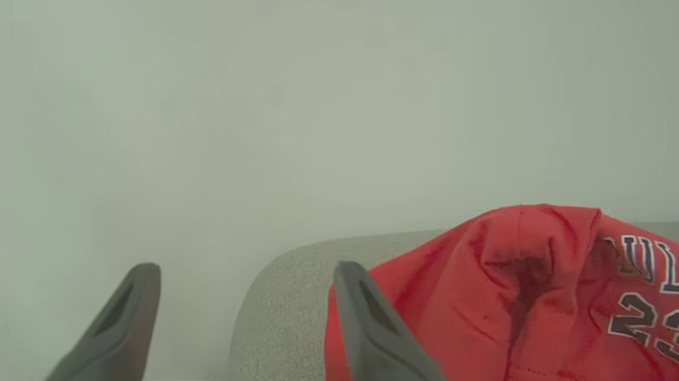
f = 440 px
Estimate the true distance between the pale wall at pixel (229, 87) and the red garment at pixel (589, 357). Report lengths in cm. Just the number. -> 38.3
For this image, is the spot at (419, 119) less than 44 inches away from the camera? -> yes
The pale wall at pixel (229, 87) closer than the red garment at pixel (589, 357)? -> no
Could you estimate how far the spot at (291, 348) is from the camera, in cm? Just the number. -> 32.4
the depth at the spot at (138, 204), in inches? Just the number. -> 19.5
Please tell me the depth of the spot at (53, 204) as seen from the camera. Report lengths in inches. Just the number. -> 19.1
